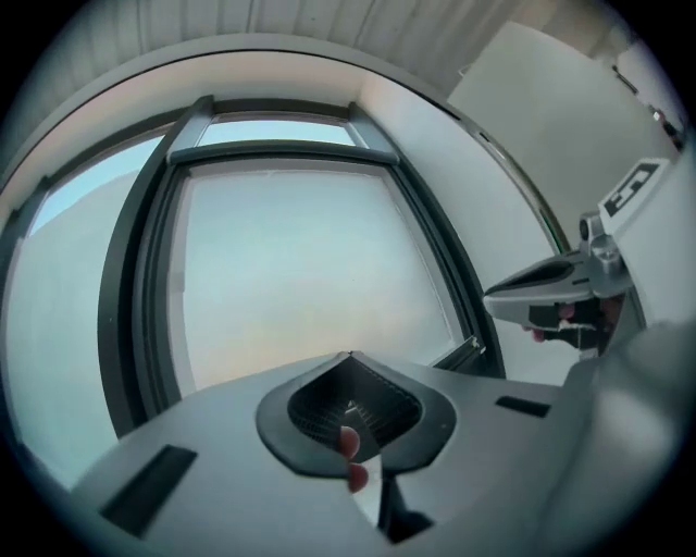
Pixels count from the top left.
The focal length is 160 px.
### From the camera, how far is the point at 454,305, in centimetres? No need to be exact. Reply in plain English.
The z-distance from the camera to the point at 454,305 is 47 centimetres.

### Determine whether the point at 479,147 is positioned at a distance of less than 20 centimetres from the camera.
No.

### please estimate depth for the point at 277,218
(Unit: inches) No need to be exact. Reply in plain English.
Seen from the camera, the point at 277,218 lies at a depth of 17 inches.

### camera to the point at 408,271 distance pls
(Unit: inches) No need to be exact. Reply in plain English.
The point at 408,271 has a depth from the camera of 21 inches.

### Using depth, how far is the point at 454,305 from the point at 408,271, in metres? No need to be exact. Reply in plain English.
The real-world distance between the point at 454,305 and the point at 408,271 is approximately 0.19 metres.

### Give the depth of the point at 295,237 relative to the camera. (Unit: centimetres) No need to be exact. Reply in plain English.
The point at 295,237 sits 44 centimetres from the camera.

